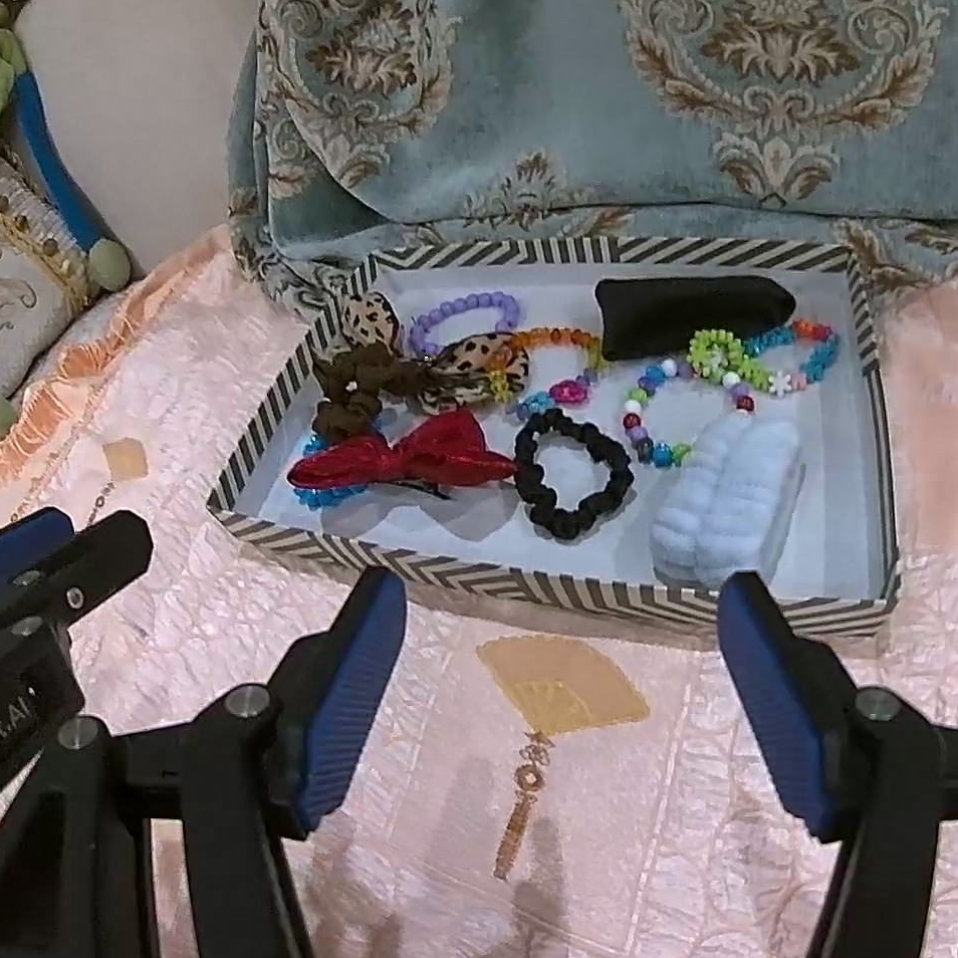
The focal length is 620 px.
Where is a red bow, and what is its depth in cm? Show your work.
Position in the image: (446, 452)
Opposite edges: (298, 487), (485, 443)
Size in the image = √((485 - 298)² + (487 - 443)²) = 192 px
True size ≈ 9.7 cm
Distance = focal length × true size / size in the image = 620 × 9.7 / 192 = 31.3 cm
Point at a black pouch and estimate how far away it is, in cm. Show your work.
Position in the image: (647, 316)
Opposite edges: (602, 320), (792, 313)
Size in the image = √((792 - 602)² + (320 - 313)²) = 190 px
True size ≈ 10.3 cm
Distance = focal length × true size / size in the image = 620 × 10.3 / 190 = 33.6 cm
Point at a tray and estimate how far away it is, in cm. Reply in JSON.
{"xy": [474, 538], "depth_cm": 28.9}
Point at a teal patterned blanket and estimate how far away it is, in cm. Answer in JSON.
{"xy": [937, 3], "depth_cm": 26.3}
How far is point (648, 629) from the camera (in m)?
0.24
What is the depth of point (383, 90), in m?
0.42
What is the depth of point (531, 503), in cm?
28.2
